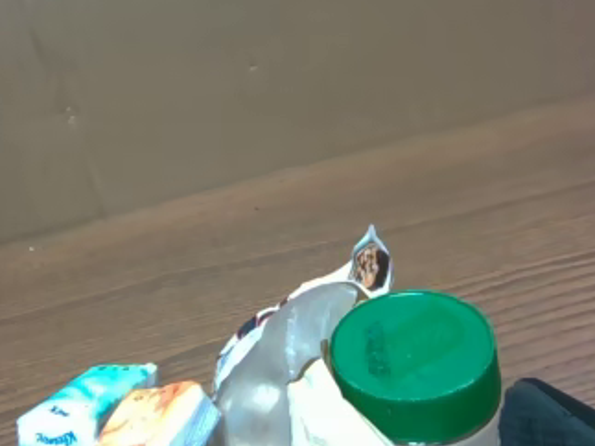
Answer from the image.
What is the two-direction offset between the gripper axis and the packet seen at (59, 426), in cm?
Left: 8.2 centimeters, down: 17.0 centimeters.
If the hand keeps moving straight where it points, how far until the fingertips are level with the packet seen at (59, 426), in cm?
15.7 centimeters.
